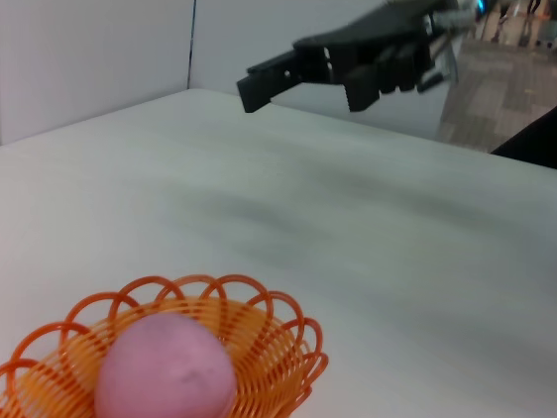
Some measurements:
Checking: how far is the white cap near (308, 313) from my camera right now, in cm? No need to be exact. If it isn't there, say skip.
skip
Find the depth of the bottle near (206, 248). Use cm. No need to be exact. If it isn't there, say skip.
skip
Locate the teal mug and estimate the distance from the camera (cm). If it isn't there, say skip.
skip
Locate the basket with one point. If it isn't there, say skip.
(279, 353)
